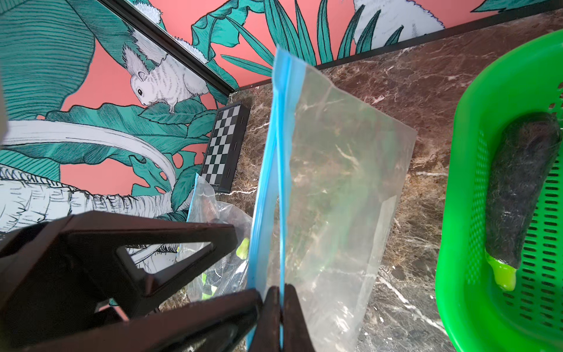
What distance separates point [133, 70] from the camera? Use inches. 21.3 inches
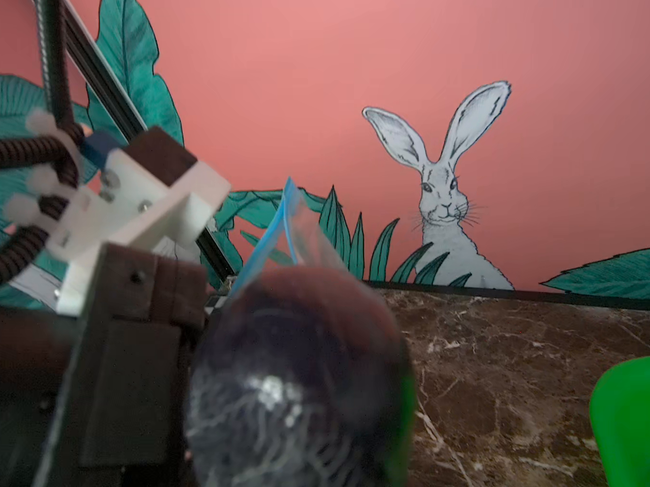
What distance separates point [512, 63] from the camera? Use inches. 14.4 inches
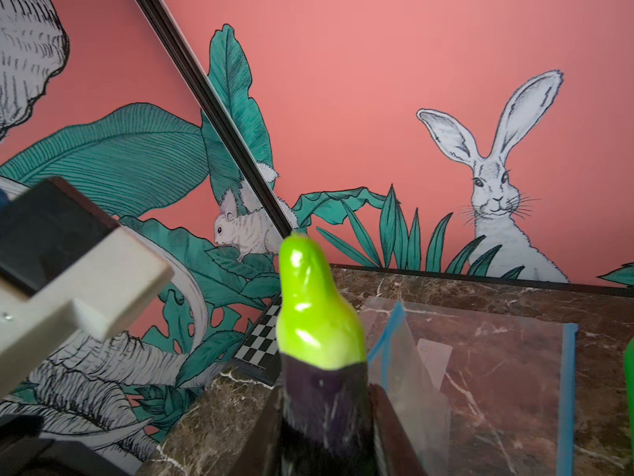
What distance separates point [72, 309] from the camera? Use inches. 3.2 inches
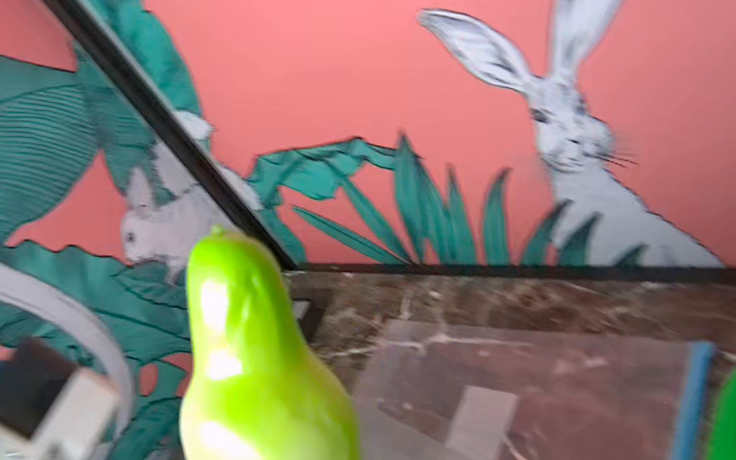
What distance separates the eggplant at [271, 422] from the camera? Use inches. 2.7 inches
